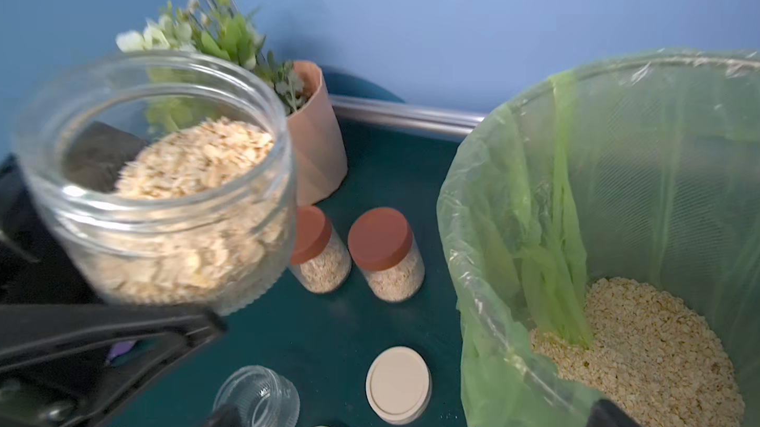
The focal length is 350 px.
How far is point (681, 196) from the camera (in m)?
0.315
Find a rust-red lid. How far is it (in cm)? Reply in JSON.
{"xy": [379, 232], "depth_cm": 45.2}
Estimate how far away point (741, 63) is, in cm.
24.1
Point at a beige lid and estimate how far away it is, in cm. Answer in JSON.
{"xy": [400, 373], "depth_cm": 44.0}
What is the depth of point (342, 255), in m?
0.535
